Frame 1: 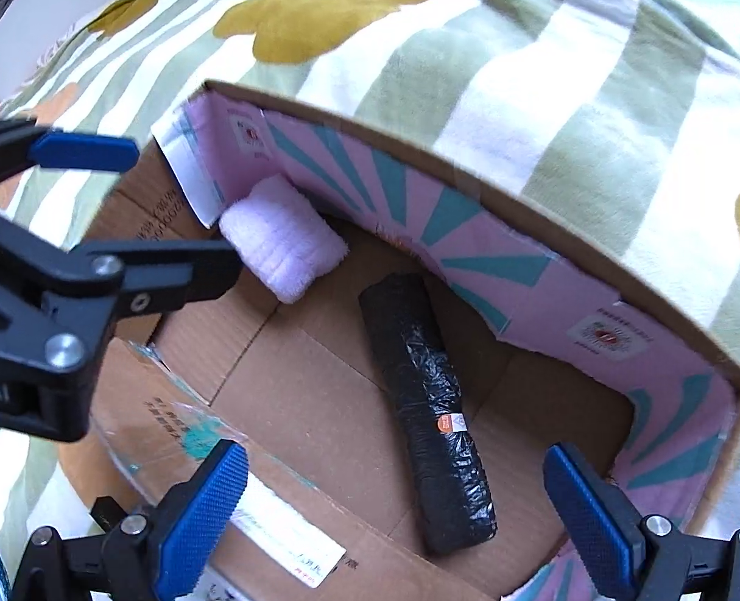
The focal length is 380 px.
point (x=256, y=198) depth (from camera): 21.9 cm
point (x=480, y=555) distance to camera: 16.5 cm
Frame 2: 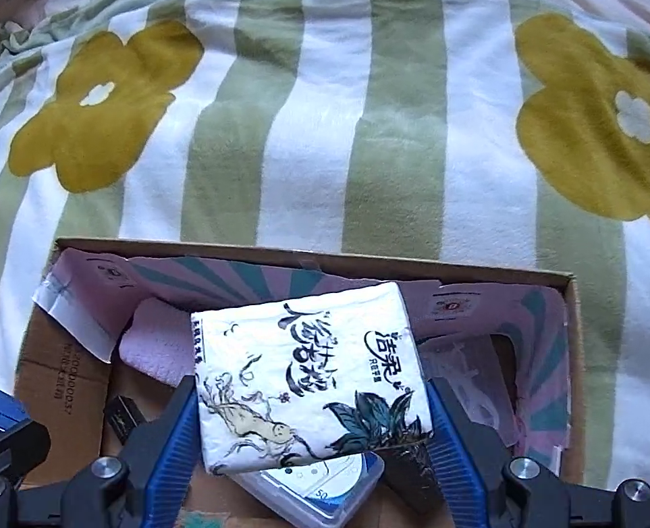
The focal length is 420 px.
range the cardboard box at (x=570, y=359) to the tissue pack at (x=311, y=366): 13.8 cm
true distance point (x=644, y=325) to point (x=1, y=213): 59.0 cm
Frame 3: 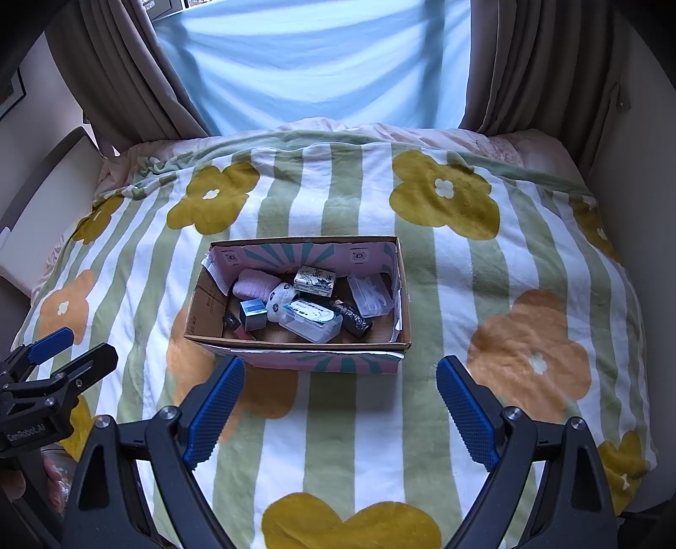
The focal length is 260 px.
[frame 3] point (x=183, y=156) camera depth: 69.0 cm
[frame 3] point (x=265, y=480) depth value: 29.8 cm
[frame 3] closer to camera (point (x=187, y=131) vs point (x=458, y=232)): Point (x=458, y=232)
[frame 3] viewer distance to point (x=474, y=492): 25.5 cm
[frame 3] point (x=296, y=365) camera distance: 36.3 cm
